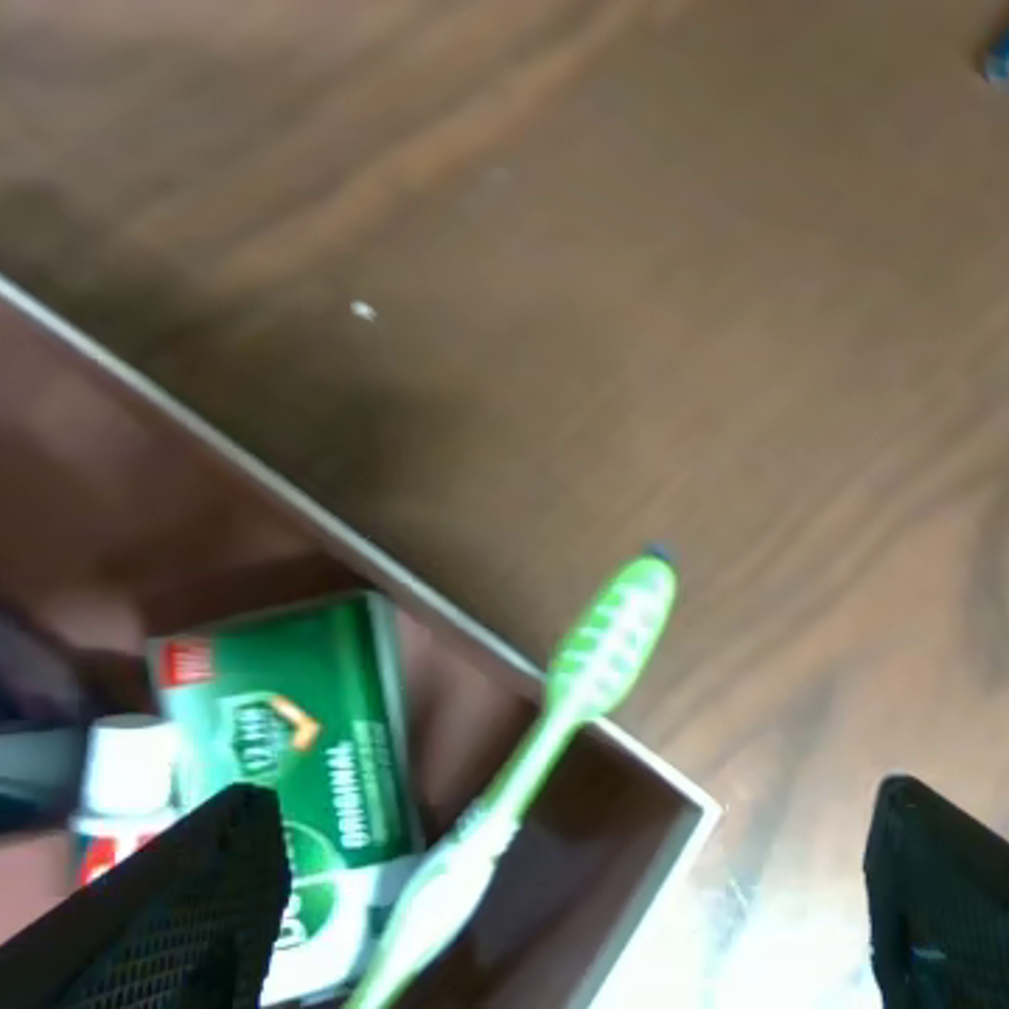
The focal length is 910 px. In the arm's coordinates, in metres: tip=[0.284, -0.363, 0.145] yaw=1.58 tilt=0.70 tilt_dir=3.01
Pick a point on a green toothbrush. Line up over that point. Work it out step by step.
Green toothbrush: at (553, 721)
Spot straight below the gripper: (478, 767)
Gap right in the picture ≈ 0.008 m
Gap up in the picture ≈ 0.011 m
Picture right, in the arm's axes = (cos(yaw), sin(yaw)) = (cos(1.58), sin(1.58)) = (-0.009, 1.000)
Picture up, in the arm's axes = (-sin(yaw), cos(yaw)) = (-1.000, -0.009)
Move = gap right · picture right + gap up · picture up = 0.008 · (-0.009, 1.000) + 0.011 · (-1.000, -0.009) = (-0.011, 0.008) m
Goal = tip + move = (0.284, -0.363) + (-0.011, 0.008) = (0.273, -0.355) m
Length of the move = √((-0.011)² + 0.008²) = 0.014 m
Lined up before the move (within 0.02 m)? 0.014 < 0.02, so yes
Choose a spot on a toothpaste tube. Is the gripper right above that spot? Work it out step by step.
Toothpaste tube: at (110, 814)
Spot straight below the gripper: (478, 767)
Gap right in the picture ≈ -0.081 m
Gap up in the picture ≈ -0.009 m
Picture right, in the arm's axes = (cos(yaw), sin(yaw)) = (cos(1.58), sin(1.58)) = (-0.009, 1.000)
Picture up, in the arm's axes = (-sin(yaw), cos(yaw)) = (-1.000, -0.009)
Move = gap right · picture right + gap up · picture up = -0.081 · (-0.009, 1.000) + (-0.009) · (-1.000, -0.009) = (0.010, -0.081) m
Goal = tip + move = (0.284, -0.363) + (0.010, -0.081) = (0.294, -0.444) m
Length of the move = √(0.010² + (-0.081)²) = 0.082 m
Lined up (within 0.02 m)? 0.082 ≥ 0.02, so no
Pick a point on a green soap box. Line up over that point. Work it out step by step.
Green soap box: at (309, 772)
Spot straight below the gripper: (478, 767)
Gap right in the picture ≈ -0.039 m
Gap up in the picture ≈ -0.001 m
Picture right, in the arm's axes = (cos(yaw), sin(yaw)) = (cos(1.58), sin(1.58)) = (-0.009, 1.000)
Picture up, in the arm's axes = (-sin(yaw), cos(yaw)) = (-1.000, -0.009)
Move = gap right · picture right + gap up · picture up = -0.039 · (-0.009, 1.000) + (-0.001) · (-1.000, -0.009) = (0.001, -0.039) m
Goal = tip + move = (0.284, -0.363) + (0.001, -0.039) = (0.285, -0.402) m
Length of the move = √(0.001² + (-0.039)²) = 0.039 m
Lined up before the move (within 0.02 m)? 0.039 ≥ 0.02, so no
